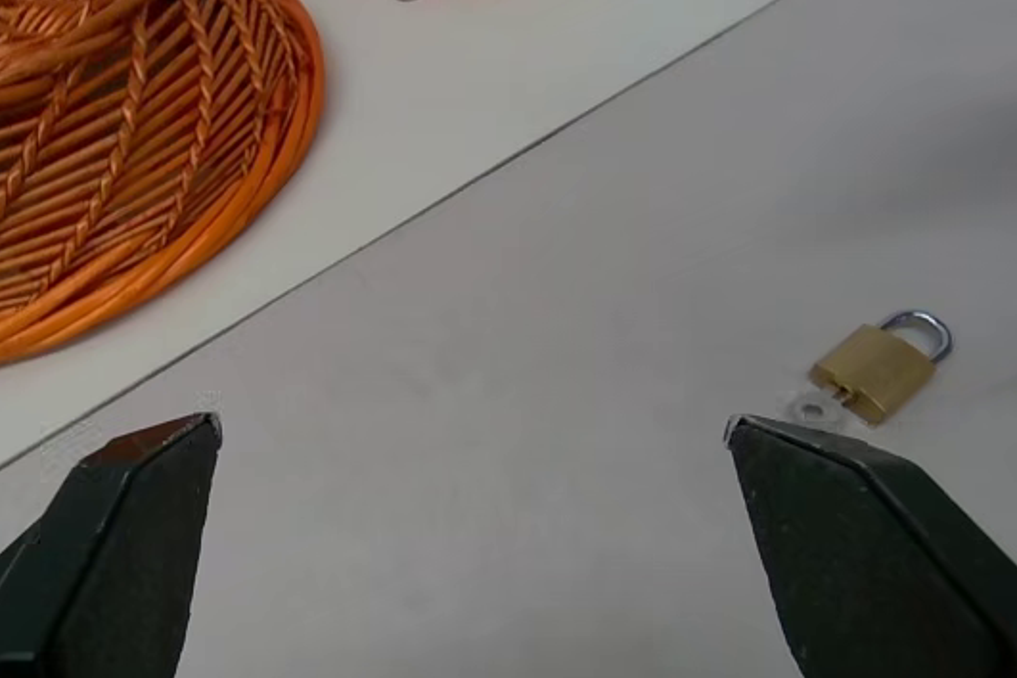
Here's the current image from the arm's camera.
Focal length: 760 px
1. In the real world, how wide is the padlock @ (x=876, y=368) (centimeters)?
~2.4 centimetres
